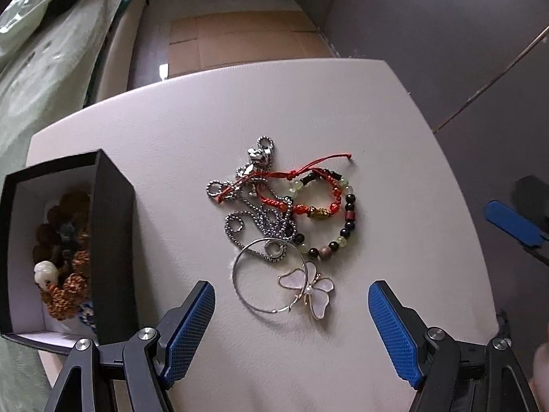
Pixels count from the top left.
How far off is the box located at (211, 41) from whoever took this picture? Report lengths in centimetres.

The box located at (211, 41) sits about 77.6 centimetres away.

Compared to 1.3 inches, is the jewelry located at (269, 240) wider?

Yes

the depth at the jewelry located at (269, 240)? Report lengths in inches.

Looks like 6.6 inches.

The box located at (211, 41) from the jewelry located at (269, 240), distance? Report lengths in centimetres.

They're about 100.8 centimetres apart.

